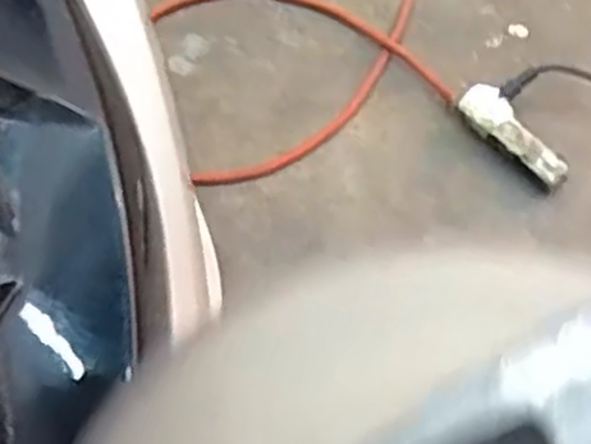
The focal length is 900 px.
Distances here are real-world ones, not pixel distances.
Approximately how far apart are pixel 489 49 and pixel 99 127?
2.061 feet

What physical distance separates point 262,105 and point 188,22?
105mm

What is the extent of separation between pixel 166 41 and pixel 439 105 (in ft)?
0.844

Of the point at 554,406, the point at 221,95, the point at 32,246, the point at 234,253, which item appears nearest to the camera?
the point at 554,406

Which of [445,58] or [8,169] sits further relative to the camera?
[445,58]

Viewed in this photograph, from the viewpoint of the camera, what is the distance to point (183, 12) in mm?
836

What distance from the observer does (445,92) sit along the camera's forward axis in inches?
31.62

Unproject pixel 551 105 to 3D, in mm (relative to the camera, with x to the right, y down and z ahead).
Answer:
(230, -105, 804)

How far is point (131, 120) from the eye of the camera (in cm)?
31.0

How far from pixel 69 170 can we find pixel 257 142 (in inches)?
21.24

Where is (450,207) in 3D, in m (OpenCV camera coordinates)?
(0.134, -0.012, 0.778)

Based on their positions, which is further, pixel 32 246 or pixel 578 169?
pixel 578 169

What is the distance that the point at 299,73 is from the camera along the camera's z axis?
0.831 metres

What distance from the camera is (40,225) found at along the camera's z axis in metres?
0.269

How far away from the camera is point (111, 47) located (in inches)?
12.35

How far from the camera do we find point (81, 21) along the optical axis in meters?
0.299

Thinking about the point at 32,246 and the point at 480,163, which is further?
the point at 480,163

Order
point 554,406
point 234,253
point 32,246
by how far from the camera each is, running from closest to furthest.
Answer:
point 554,406
point 32,246
point 234,253

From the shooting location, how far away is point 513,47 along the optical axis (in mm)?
838

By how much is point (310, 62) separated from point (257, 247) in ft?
0.628

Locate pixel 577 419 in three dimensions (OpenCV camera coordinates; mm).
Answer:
(44, 31, 142)

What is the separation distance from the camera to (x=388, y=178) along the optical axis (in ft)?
2.592
